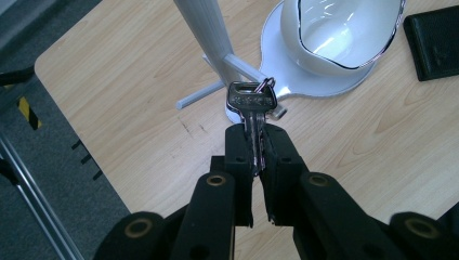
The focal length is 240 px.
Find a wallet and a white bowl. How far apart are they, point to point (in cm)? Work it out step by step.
Wallet: pixel (431, 27), depth ≈ 31.5 cm
White bowl: pixel (338, 31), depth ≈ 33.3 cm
Gap across the image ≈ 11.8 cm
Depth gap = 33.3 - 31.5 = 1.8 cm
Straight-line distance = sqrt(gap across the image^2 + depth gap^2) = sqrt(11.8^2 + 1.8^2) = 11.9 cm
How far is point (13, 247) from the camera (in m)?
1.080
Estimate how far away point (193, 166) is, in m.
0.354
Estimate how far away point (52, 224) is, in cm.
106.3
